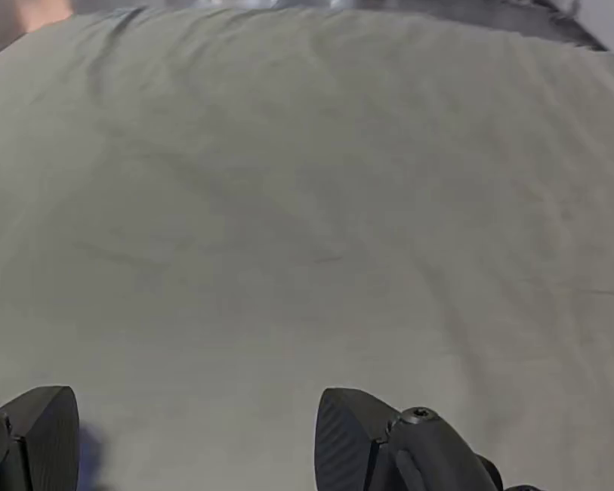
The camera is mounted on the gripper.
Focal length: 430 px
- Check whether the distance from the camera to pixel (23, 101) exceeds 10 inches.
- yes
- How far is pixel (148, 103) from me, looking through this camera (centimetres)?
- 54.4 centimetres
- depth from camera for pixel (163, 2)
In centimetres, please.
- 273.9 centimetres
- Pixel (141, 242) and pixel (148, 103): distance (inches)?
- 10.8 inches
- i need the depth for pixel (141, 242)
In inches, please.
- 14.4 inches
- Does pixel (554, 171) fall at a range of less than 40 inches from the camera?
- yes
